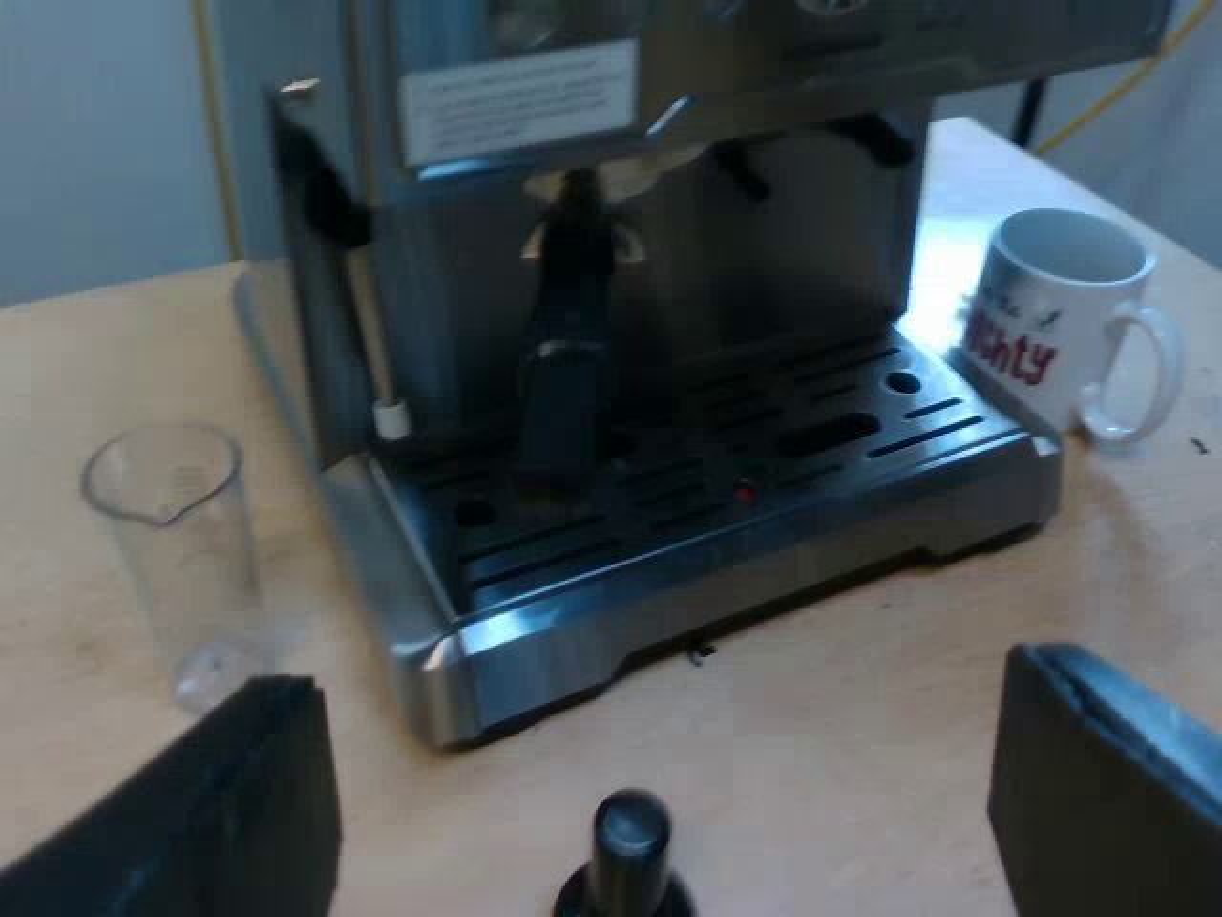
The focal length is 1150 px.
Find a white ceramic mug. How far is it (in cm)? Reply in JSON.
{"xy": [1062, 281], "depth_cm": 56.7}
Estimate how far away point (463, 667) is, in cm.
42.7
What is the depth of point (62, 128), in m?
1.056
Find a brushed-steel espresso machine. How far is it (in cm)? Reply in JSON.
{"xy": [575, 287], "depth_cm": 34.7}
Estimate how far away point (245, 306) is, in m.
0.603
